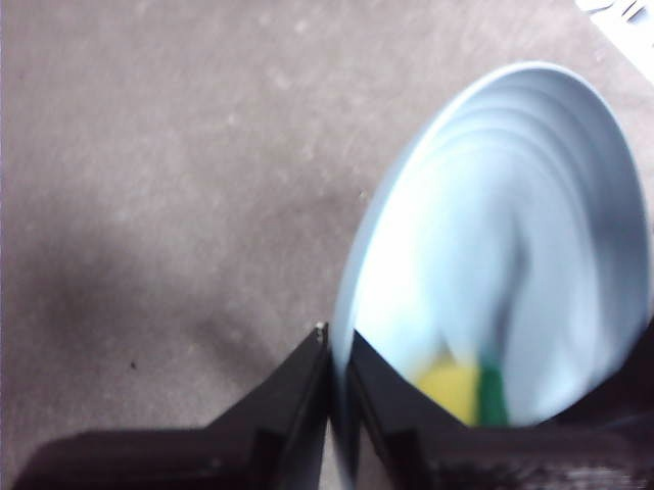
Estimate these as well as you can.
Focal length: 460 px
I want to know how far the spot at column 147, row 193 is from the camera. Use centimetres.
The camera is 34.6 centimetres from the spot at column 147, row 193.

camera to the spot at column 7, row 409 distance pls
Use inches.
Roughly 9.9 inches from the viewpoint.

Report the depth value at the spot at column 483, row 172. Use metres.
Roughly 0.189 metres from the viewpoint.

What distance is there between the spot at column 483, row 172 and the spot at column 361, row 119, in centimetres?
Roughly 30.4 centimetres in a straight line.

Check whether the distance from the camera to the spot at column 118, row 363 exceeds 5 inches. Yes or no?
Yes.

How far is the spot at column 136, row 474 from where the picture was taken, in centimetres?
Looks like 5.2 centimetres.

